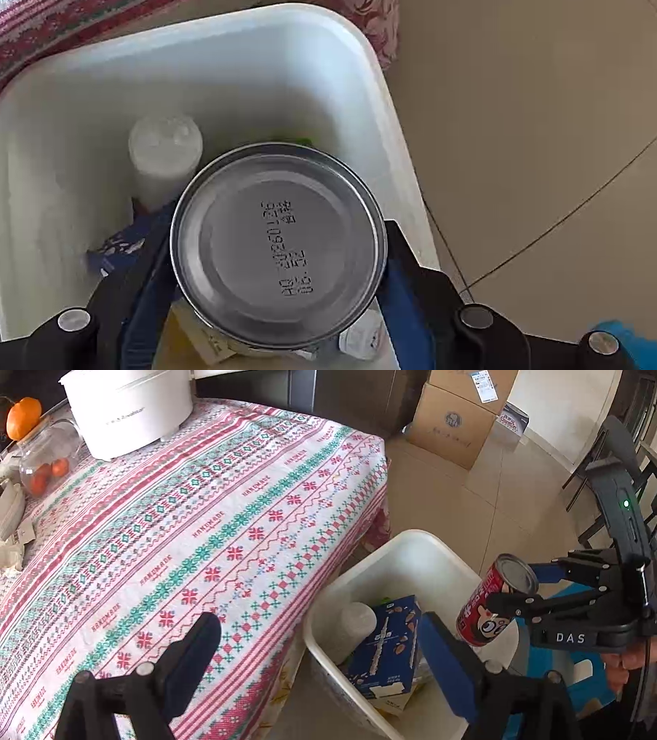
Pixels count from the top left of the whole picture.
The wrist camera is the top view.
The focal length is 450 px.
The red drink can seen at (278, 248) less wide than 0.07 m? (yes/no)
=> Yes
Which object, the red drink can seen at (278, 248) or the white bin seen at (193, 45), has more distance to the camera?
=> The white bin
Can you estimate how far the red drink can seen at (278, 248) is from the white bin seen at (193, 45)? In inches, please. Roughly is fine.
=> 7 in
